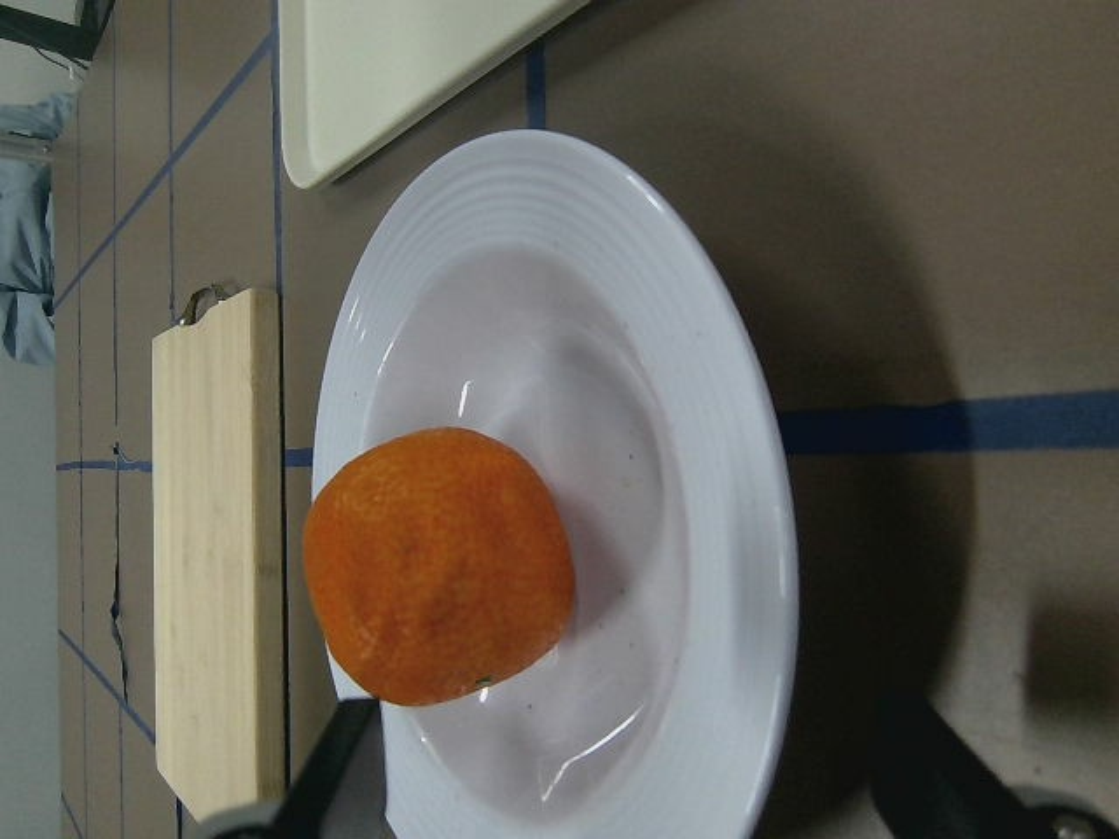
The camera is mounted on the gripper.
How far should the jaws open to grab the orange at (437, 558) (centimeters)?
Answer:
Something like 6.9 cm.
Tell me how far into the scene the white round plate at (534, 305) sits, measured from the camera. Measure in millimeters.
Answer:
That's 231 mm.
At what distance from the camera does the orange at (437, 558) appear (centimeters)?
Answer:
That's 19.8 cm.
